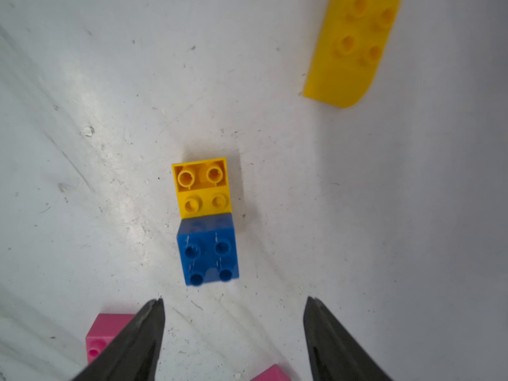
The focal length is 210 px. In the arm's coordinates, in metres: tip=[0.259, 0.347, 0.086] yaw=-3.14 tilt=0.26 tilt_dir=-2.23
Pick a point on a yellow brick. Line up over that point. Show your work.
Yellow brick: at (201, 177)
Going straight down, the gripper lands at: (227, 276)
Offset right in the picture: about -0.013 m
Offset up in the picture: about 0.047 m
Picture right, in the arm's axes = (cos(yaw), sin(yaw)) = (cos(-3.14), sin(-3.14)) = (-1.000, -0.002)
Picture up, in the arm's axes = (-sin(yaw), cos(yaw)) = (0.002, -1.000)
Move = offset right * picture right + offset up * picture up = -0.013 * (-1.000, -0.002) + 0.047 * (0.002, -1.000) = (0.013, -0.047) m
Goal = tip + move = (0.259, 0.347) + (0.013, -0.047) = (0.272, 0.300) m
Distance to move = sqrt(0.013^2 + (-0.047)^2) = 0.049 m
Lined up before the move (within 0.02 m)? 0.049 >= 0.02, so no
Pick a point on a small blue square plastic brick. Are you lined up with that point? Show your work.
Small blue square plastic brick: at (205, 234)
Going straight down, the gripper lands at: (227, 276)
Offset right in the picture: about -0.012 m
Offset up in the picture: about 0.023 m
Picture right, in the arm's axes = (cos(yaw), sin(yaw)) = (cos(-3.14), sin(-3.14)) = (-1.000, -0.002)
Picture up, in the arm's axes = (-sin(yaw), cos(yaw)) = (0.002, -1.000)
Move = offset right * picture right + offset up * picture up = -0.012 * (-1.000, -0.002) + 0.023 * (0.002, -1.000) = (0.012, -0.023) m
Goal = tip + move = (0.259, 0.347) + (0.012, -0.023) = (0.271, 0.324) m
Distance to move = sqrt(0.012^2 + (-0.023)^2) = 0.026 m
Lined up (within 0.02 m)? 0.026 >= 0.02, so no
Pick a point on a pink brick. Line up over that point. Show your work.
Pink brick: at (108, 324)
Going straight down, the gripper lands at: (227, 276)
Offset right in the picture: about -0.085 m
Offset up in the picture: about -0.058 m
Picture right, in the arm's axes = (cos(yaw), sin(yaw)) = (cos(-3.14), sin(-3.14)) = (-1.000, -0.002)
Picture up, in the arm's axes = (-sin(yaw), cos(yaw)) = (0.002, -1.000)
Move = offset right * picture right + offset up * picture up = -0.085 * (-1.000, -0.002) + (-0.058) * (0.002, -1.000) = (0.085, 0.058) m
Goal = tip + move = (0.259, 0.347) + (0.085, 0.058) = (0.344, 0.405) m
Distance to move = sqrt(0.085^2 + 0.058^2) = 0.103 m
Lined up before the move (within 0.02 m)? 0.103 >= 0.02, so no
